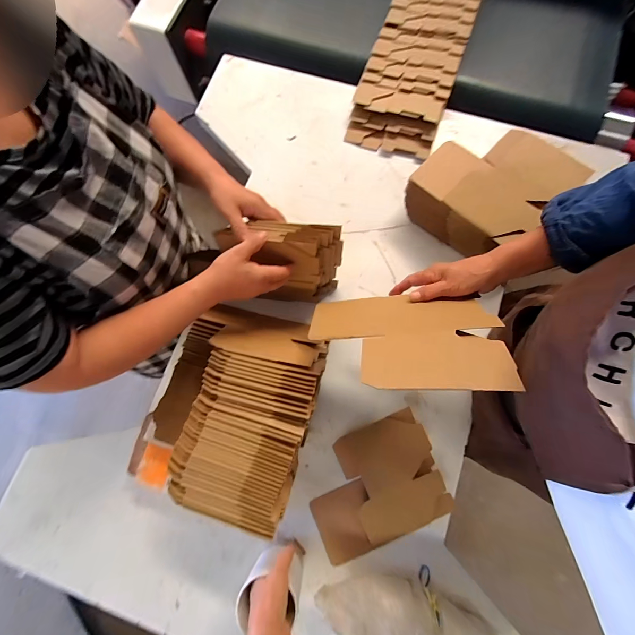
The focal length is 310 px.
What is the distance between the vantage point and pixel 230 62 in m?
0.796

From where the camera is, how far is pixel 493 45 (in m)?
0.841

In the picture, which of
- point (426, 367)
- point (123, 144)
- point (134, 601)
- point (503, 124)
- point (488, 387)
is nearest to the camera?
point (488, 387)

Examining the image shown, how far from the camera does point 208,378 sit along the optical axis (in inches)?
17.87

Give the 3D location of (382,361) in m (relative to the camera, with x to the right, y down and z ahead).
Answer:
(0.077, 0.053, 0.368)

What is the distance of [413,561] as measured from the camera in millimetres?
553

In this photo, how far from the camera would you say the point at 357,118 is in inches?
28.99

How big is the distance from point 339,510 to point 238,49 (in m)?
1.117

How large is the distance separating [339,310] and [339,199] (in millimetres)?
356

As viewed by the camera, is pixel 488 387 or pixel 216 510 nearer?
pixel 488 387

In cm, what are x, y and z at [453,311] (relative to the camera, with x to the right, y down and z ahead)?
(18.8, -0.8, 42.8)

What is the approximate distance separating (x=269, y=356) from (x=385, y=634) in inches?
17.62

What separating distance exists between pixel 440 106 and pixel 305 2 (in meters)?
0.613

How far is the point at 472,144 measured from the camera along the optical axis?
0.788 meters

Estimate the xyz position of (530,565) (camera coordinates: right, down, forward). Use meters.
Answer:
(0.823, 0.961, 1.198)

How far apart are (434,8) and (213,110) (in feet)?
2.015

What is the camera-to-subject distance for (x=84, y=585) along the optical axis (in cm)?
54.7

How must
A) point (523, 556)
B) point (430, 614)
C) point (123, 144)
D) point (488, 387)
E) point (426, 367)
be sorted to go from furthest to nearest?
point (523, 556), point (430, 614), point (123, 144), point (426, 367), point (488, 387)

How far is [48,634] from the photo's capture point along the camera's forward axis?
107.8 centimetres

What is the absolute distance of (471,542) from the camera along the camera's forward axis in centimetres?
122.1

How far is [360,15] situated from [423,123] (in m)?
0.534

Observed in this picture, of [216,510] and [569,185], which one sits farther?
[569,185]

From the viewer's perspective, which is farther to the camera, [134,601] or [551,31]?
[551,31]
